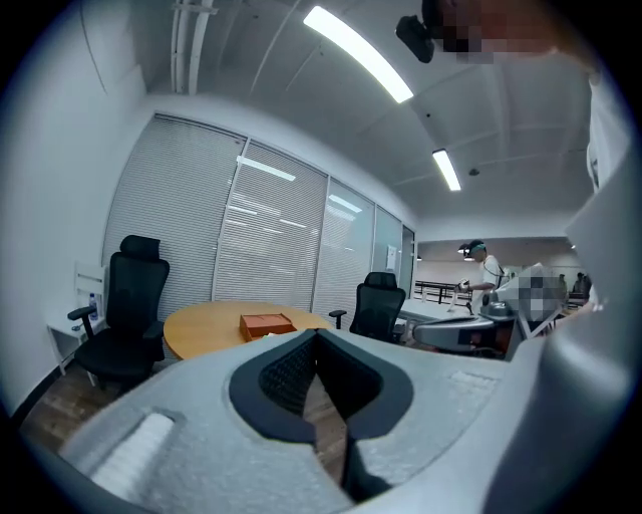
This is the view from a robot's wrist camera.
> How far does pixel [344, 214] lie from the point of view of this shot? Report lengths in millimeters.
2168 mm
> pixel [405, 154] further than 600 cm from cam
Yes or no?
no
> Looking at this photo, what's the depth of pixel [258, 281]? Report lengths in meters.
1.448 m
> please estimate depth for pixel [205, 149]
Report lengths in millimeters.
1093 mm
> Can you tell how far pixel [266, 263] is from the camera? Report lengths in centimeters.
150.2 cm
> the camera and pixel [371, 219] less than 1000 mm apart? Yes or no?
no
